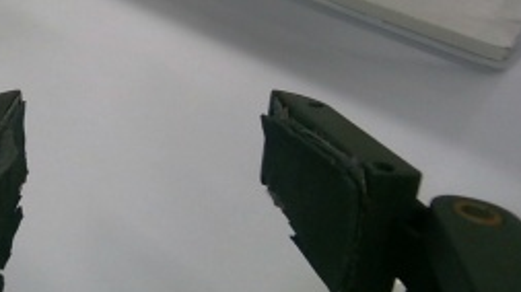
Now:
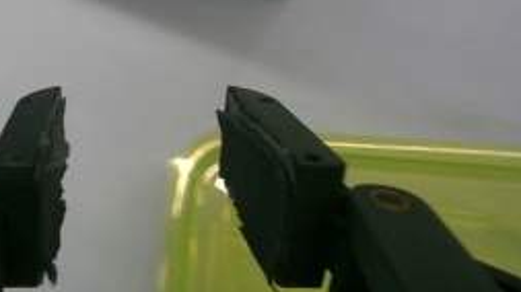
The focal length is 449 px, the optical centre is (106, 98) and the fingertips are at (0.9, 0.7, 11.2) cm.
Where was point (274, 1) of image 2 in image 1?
[487, 78]
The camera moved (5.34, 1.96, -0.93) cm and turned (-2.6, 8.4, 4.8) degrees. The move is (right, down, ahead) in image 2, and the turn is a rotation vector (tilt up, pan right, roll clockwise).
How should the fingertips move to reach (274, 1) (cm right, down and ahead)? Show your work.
In image 1: (487, 78)
Lens distortion: small
Without the rotation = (487, 78) rotated by (2.6, -8.4, -4.8) degrees = (384, 34)
Parallax in x = 384 - 274 = 110 px
Pixels from centre = 384 - 106 = 278 px
Depth = (focal length × move right - pixels from centre × move ahead) / parallax = (449 × 5.34 - 278 × (-0.93)) / 110 = (2397.66 - (-258.54)) / 110 = 2656.2 / 110 = 24.1 cm
Right of the camera = (x - centre x) × depth / focal length = (274 - 106) × 24.1 / 449 = 9.0 cm
Down from the camera = (y - centre y) × depth / focal length = (1 - 98) × 24.1 / 449 = -5.2 cm
From the fingertips = (right, down, depth) - fingertips = (9.0, -5.2, 24.1) - (0.9, 0.7, 11.2) = (8.1, -5.9, 12.9) cm
Would closing now pinch that exact spot? no
